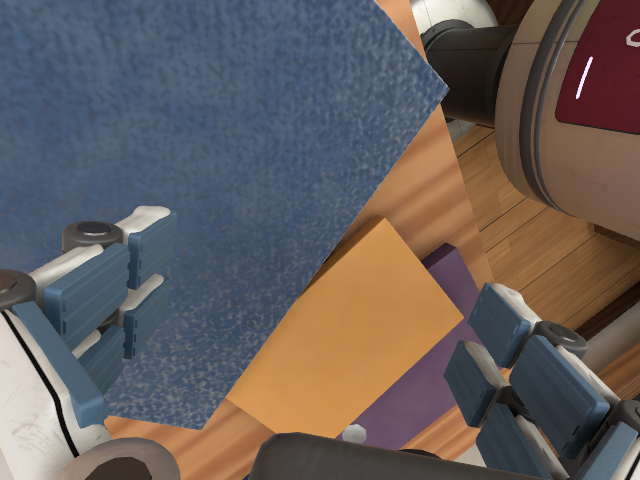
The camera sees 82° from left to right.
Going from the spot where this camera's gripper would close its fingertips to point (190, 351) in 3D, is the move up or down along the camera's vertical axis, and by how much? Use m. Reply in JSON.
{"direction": "down", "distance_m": 0.065}

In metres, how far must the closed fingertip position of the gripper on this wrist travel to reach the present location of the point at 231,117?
0.141

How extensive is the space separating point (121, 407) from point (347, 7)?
13.14 inches

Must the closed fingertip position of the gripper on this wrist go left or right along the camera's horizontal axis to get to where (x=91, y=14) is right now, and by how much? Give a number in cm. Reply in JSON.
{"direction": "left", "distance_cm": 11.6}

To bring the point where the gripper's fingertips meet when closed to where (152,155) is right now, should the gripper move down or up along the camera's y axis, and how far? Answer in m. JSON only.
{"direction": "up", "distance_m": 0.075}

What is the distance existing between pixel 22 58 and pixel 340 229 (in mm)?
216

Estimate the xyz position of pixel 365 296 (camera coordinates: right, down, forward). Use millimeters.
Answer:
(51, 63, 408)

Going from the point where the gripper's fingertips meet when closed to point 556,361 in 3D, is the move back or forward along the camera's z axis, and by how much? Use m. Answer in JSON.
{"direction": "back", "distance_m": 0.047}

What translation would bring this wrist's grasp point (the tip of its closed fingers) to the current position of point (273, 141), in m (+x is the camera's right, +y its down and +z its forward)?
(-0.032, -0.090, 0.097)

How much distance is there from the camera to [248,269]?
0.279 metres

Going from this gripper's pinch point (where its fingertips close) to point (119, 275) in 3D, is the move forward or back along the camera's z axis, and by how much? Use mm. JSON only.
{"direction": "back", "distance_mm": 46}

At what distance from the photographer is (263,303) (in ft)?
0.976

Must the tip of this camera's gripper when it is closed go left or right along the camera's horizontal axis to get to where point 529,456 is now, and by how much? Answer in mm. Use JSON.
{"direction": "right", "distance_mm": 59}

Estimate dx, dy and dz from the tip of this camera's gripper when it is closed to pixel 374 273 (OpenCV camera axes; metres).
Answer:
(0.059, 0.013, 0.254)

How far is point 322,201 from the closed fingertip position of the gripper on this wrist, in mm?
140

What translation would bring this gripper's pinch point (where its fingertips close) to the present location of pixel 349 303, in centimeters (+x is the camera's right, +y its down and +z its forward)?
(3.2, 4.6, 25.7)

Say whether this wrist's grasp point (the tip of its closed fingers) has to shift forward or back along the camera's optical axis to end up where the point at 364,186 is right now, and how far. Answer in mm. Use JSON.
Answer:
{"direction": "forward", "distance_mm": 138}

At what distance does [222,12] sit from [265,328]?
0.747ft

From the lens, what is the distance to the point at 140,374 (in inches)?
11.16

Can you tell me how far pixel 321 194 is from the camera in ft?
0.901
